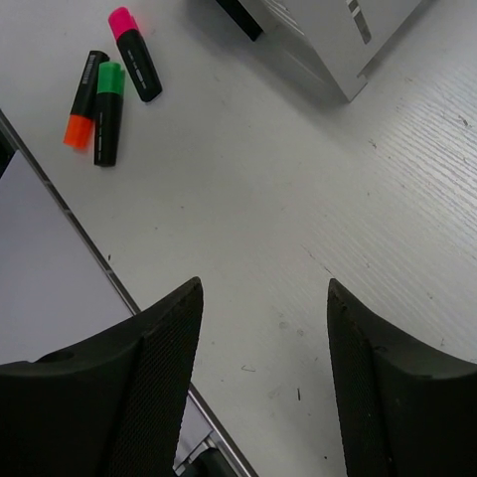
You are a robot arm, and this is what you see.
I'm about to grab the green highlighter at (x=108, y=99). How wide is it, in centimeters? About 2.6 cm.
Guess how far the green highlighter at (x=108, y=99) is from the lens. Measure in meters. About 0.391 m.
